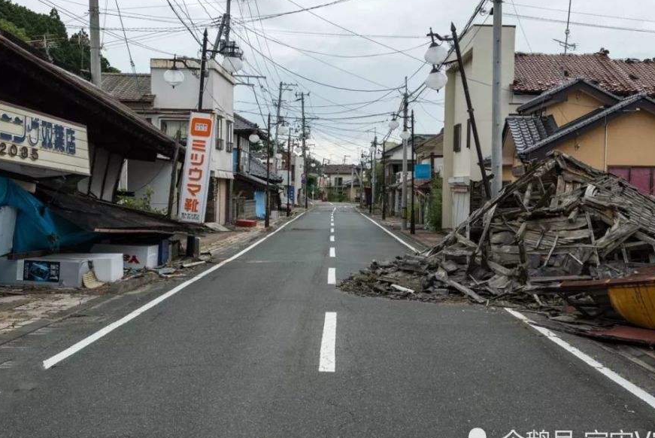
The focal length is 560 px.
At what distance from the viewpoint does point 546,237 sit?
12.0 metres

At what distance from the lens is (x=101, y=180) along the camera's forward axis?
688 inches

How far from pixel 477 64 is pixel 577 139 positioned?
27.2 feet

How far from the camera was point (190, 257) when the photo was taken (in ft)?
58.1

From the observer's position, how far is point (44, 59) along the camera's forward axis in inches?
548

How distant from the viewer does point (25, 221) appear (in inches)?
466

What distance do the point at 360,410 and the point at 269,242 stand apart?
20.2 m

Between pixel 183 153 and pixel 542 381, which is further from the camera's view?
pixel 183 153

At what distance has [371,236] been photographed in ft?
93.9

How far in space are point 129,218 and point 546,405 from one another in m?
10.7

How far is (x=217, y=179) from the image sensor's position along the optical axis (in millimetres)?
32165

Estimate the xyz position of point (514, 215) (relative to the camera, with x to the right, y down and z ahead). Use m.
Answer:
(4.57, -0.08, 13.53)

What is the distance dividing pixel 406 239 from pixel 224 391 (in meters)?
22.5

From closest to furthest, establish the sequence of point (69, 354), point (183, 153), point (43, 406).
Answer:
point (43, 406), point (69, 354), point (183, 153)

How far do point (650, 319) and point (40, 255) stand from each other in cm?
1136

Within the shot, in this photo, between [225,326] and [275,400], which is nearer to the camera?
[275,400]

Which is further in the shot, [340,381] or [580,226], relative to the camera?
[580,226]

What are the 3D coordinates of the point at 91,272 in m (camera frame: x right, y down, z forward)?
(-4.99, 1.14, 11.97)

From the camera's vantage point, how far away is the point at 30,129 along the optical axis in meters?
10.4

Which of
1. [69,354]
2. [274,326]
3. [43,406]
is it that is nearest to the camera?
[43,406]

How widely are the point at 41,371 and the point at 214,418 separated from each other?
2.51 meters

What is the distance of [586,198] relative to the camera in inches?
463

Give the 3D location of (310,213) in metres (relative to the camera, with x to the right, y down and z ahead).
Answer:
(-1.86, -0.61, 60.67)
